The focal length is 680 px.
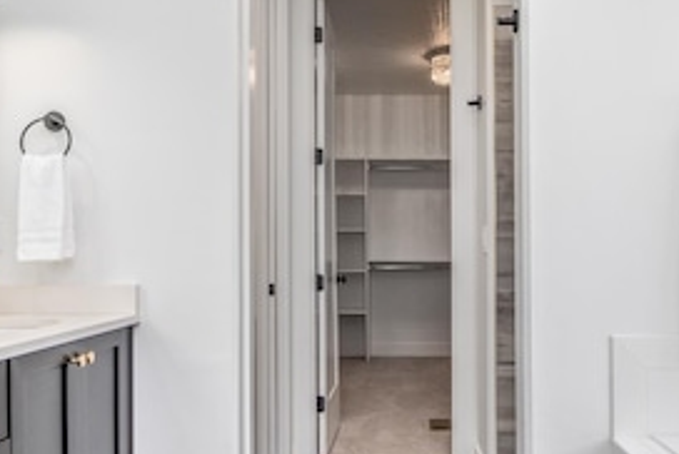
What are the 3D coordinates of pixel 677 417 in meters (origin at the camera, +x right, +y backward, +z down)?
(0.92, -1.74, 0.52)

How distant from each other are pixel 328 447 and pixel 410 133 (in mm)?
3722

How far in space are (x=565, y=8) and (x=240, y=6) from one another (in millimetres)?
1059

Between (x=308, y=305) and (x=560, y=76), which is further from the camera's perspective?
(x=308, y=305)

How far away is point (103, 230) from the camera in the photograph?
7.48 feet

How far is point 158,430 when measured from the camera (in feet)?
7.35

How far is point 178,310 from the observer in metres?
2.26

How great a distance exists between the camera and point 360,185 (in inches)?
248

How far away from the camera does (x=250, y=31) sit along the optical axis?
2584mm

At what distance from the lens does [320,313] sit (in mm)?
3219

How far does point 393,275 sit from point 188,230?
453cm

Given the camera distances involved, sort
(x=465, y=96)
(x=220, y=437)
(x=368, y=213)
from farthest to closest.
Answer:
(x=368, y=213) → (x=465, y=96) → (x=220, y=437)

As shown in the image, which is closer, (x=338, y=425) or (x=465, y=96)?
(x=465, y=96)

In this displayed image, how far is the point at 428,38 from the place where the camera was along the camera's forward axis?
15.8ft

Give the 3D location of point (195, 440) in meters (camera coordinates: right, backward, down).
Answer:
(-0.45, -2.23, 0.69)

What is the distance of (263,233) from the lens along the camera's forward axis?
9.47ft

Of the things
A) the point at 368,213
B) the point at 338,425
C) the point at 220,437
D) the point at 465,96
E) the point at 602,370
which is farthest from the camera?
the point at 368,213

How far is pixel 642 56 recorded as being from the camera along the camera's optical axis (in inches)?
71.0

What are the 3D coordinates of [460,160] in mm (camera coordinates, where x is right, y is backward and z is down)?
(574, -3141, -301)

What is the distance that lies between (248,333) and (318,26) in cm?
158

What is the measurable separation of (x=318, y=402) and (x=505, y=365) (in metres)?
1.02

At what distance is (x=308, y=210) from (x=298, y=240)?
0.14 meters

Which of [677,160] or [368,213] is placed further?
[368,213]
